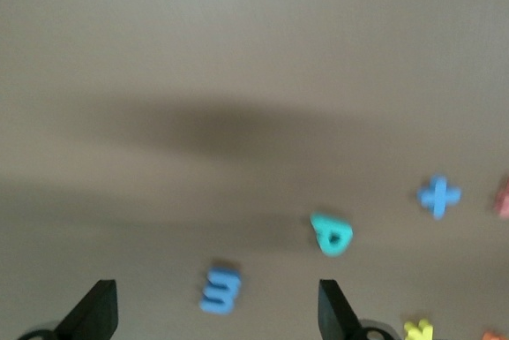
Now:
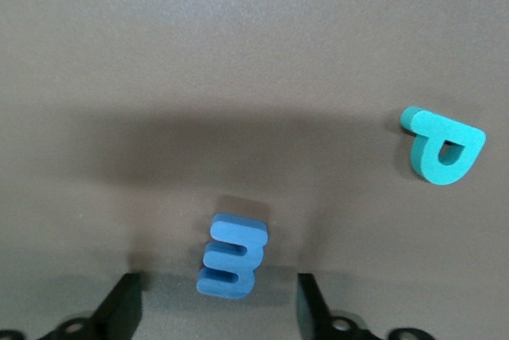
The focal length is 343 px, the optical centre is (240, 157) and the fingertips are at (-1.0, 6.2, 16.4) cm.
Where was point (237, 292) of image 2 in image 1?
[224, 310]
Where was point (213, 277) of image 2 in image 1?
[210, 302]
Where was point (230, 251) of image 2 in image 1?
[219, 288]
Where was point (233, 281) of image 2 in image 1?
[222, 304]
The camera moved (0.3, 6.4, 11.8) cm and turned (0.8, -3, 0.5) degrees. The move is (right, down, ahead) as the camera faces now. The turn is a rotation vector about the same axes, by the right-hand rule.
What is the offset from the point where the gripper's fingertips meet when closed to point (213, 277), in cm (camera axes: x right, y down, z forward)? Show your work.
Match in image 1: (210, 302)
Lens distortion: small
Corrected for the turn = (210, 302) rotated by (-0.8, 3, -0.5) degrees = (229, 307)
Shift in y = 307 - 277 = 30 px
Pixels from centre = 307 - 157 = 150 px
Depth = (focal length × move down - pixels from centre × move ahead) / shift = (343 × 6.4 - 150 × 11.8) / 30 = (2195.2 - 1770) / 30 = 425.2 / 30 = 14.2 cm
Right of the camera = (x - centre x) × depth / focal length = (213 - 240) × 14.2 / 343 = -1.1 cm
Down from the camera = (y - centre y) × depth / focal length = (277 - 157) × 14.2 / 343 = 5.0 cm
Offset = (right, down, depth) - fingertips = (-1.1, 5.0, 14.2) - (-1.0, 6.2, 16.4) = (-0.1, -1.2, -2.2) cm
Between the fingers? maybe
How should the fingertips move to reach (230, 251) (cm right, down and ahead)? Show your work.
Match in image 1: (219, 288)
Lens distortion: small
Corrected for the turn = (219, 288) rotated by (-0.8, 3, -0.5) degrees = (238, 293)
Shift in y = 293 - 251 = 42 px
Pixels from centre = 293 - 157 = 136 px
Depth = (focal length × move down - pixels from centre × move ahead) / shift = (343 × 6.4 - 136 × 11.8) / 42 = (2195.2 - 1604.8) / 42 = 590.4 / 42 = 14.1 cm
Right of the camera = (x - centre x) × depth / focal length = (230 - 240) × 14.1 / 343 = -0.4 cm
Down from the camera = (y - centre y) × depth / focal length = (251 - 157) × 14.1 / 343 = 3.9 cm
Offset = (right, down, depth) - fingertips = (-0.4, 3.9, 14.1) - (-1.0, 6.2, 16.4) = (0.6, -2.3, -2.3) cm
Between the fingers? no
